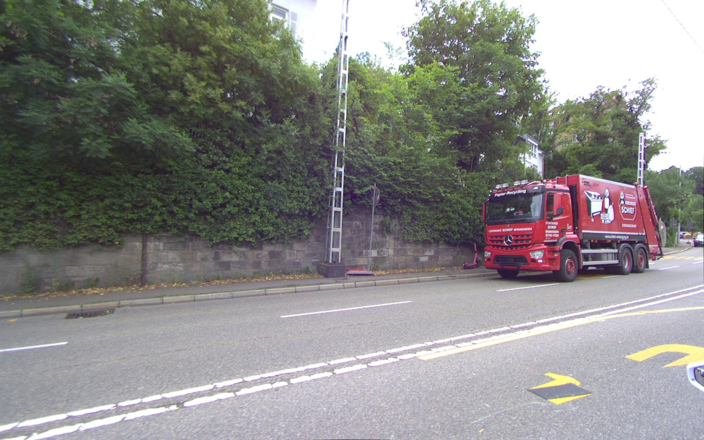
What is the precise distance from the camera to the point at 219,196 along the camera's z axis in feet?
33.2

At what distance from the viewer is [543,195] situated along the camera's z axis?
13.6 meters

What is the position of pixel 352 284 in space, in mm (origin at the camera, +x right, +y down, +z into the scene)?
(-56, 1795, 10916)

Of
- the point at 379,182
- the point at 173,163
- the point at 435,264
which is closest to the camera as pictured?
the point at 173,163

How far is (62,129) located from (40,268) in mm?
3134

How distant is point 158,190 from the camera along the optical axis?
9.70m

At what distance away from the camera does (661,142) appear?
151 feet

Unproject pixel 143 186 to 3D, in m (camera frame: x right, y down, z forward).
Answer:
(-5.37, -0.88, 9.16)

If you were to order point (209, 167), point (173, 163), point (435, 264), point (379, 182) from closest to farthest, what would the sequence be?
point (173, 163), point (209, 167), point (379, 182), point (435, 264)

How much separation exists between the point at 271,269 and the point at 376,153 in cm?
569

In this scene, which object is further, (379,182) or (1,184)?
(379,182)

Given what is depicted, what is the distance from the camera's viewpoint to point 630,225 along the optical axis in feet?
48.4

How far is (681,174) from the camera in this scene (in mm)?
41989

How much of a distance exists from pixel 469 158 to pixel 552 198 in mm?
5176

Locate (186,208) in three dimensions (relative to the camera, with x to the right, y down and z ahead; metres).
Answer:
(-4.60, -0.36, 9.86)

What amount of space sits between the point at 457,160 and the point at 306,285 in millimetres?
11439

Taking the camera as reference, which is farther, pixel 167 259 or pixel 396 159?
pixel 396 159

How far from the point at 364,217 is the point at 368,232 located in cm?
60

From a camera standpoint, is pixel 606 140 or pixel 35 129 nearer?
pixel 35 129

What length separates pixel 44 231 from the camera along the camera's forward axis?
8.43m

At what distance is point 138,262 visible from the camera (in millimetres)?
9364

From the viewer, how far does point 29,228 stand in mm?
8240

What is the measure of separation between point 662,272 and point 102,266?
1839 cm
